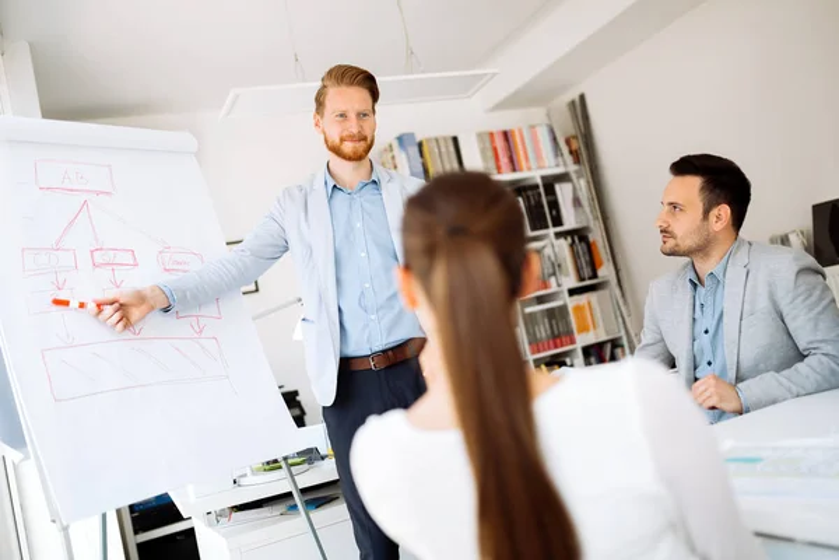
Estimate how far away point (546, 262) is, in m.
5.105
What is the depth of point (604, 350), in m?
5.246
